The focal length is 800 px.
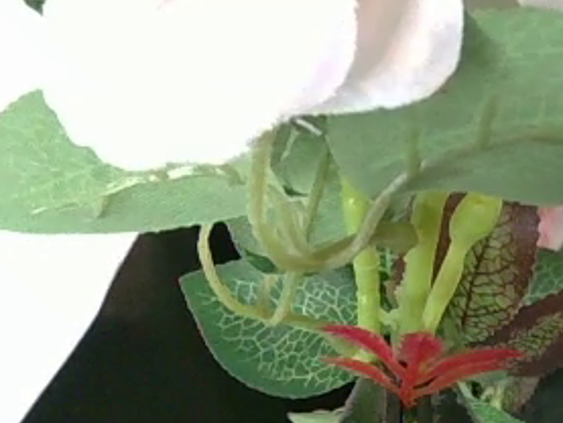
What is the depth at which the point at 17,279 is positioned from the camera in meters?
0.93

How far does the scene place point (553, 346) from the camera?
0.447ft

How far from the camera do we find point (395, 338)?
13.1 centimetres

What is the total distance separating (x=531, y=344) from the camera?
13.5 centimetres

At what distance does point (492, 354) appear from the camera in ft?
0.43

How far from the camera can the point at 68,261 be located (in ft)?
3.12

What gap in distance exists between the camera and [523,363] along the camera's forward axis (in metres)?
0.14
